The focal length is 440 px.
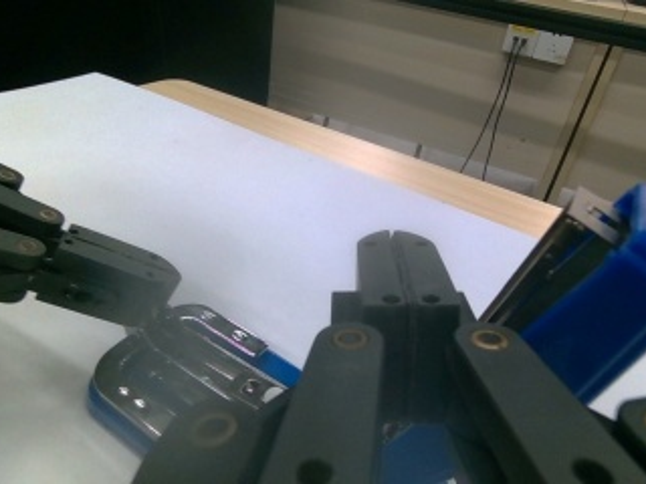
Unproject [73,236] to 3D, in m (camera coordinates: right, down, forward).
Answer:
(-0.082, -0.002, 0.150)

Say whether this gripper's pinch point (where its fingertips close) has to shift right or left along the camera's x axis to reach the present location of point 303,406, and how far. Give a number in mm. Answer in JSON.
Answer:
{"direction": "left", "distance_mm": 19}

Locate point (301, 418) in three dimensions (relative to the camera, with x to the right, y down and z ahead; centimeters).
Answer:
(-0.2, 2.1, 5.2)

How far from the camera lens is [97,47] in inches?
32.52

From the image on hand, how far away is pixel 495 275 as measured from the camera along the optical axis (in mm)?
249

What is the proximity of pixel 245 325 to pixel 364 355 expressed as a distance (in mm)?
152

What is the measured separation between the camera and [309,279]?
0.781ft

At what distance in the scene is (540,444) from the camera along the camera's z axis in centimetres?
4.5

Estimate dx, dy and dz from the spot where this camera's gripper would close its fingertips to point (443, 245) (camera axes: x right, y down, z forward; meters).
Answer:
(0.059, -0.004, 0.159)

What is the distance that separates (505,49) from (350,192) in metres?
1.103

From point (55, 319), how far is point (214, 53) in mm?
977

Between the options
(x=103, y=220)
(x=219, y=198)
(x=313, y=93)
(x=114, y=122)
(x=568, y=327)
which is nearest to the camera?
(x=568, y=327)

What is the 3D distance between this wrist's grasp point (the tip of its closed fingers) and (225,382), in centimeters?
7.9

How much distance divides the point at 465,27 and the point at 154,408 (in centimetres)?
132.3

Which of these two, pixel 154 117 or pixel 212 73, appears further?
pixel 212 73

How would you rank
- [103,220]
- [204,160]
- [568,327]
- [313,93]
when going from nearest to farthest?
[568,327], [103,220], [204,160], [313,93]

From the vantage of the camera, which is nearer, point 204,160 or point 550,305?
point 550,305

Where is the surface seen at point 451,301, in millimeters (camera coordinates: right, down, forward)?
(23, 11, 76)

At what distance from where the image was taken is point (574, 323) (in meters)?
0.069

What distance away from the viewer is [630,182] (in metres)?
1.197

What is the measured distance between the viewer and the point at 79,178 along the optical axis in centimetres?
30.6

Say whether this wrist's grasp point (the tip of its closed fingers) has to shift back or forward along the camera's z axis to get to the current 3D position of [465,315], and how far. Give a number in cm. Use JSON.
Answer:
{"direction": "back", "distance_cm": 3.4}

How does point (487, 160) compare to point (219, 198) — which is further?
point (487, 160)

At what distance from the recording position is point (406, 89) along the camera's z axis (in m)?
1.373

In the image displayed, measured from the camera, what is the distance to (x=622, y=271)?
6.3 cm

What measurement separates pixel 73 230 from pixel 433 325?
130 millimetres

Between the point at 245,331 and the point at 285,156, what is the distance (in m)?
0.201
